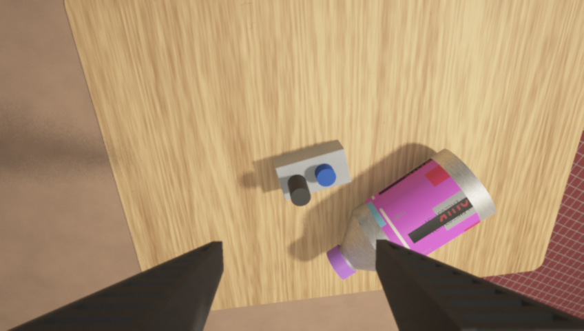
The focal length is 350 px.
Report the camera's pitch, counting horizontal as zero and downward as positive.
Approximately 65°
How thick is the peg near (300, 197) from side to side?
Approximately 1.7 cm
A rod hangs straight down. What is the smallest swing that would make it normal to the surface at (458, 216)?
Approximately 6°
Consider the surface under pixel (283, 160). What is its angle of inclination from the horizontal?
Approximately 90°
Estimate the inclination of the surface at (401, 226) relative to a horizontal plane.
Approximately 36°
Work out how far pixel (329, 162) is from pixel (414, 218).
Approximately 8.3 cm
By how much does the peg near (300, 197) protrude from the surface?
Approximately 2.6 cm
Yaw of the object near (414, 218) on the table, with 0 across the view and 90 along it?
Approximately 36°
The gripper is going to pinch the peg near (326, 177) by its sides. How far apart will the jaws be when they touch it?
Approximately 1.7 cm
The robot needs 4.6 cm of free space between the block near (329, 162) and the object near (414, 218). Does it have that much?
No
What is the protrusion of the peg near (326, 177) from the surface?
Approximately 1.1 cm
